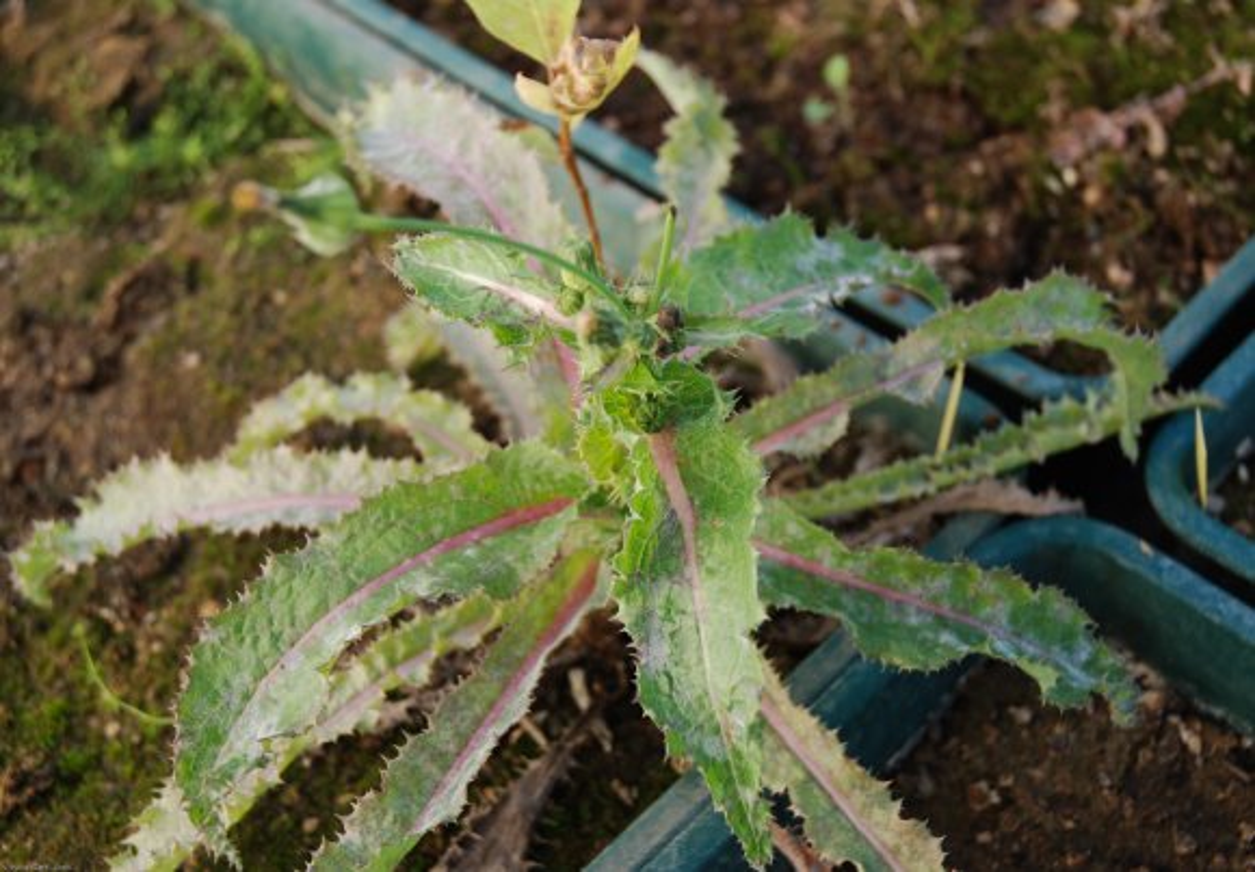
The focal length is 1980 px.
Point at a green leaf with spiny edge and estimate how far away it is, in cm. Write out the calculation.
Pixel: (697, 609)
Opposite edges: (676, 431), (754, 860)
Apparent span = √((754 − 676)² + (860 − 431)²) = 436 px
Physical span ≈ 11.0 cm
Distance = focal length × physical span / apparent span = 1980 × 11.0 / 436 = 50.0 cm
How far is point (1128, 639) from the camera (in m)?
0.622
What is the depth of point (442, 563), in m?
0.543
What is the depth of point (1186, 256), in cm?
71.8
